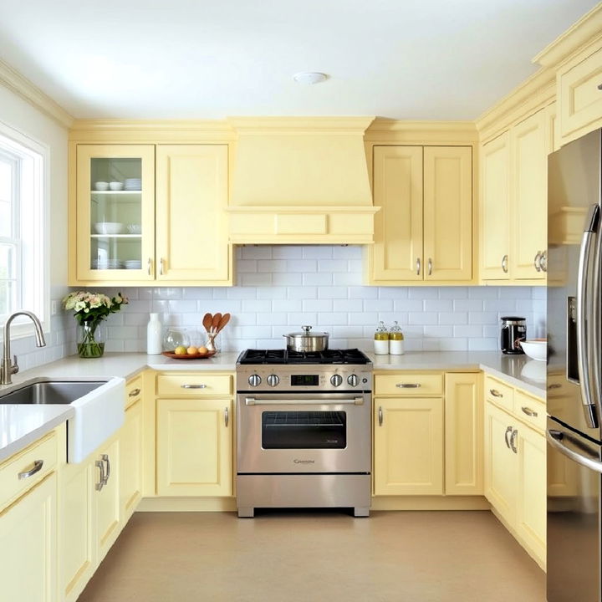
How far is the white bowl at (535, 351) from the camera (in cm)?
313.9
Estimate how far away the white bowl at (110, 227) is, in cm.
385.9
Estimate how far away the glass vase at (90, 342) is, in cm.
379.3
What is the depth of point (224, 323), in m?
4.05
